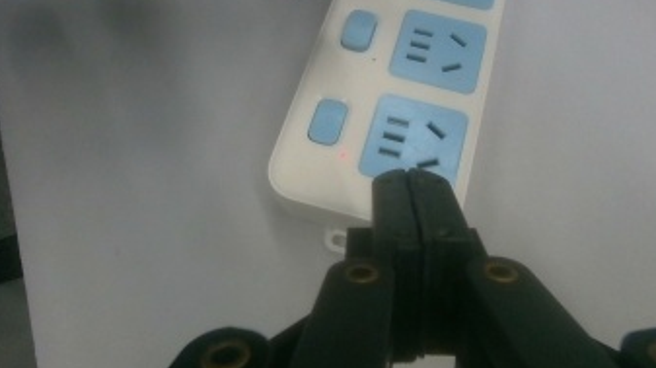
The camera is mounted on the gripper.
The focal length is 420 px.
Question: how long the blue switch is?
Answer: 0.017 metres

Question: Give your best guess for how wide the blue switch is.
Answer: 0.012 metres

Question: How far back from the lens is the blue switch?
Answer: 0.155 metres

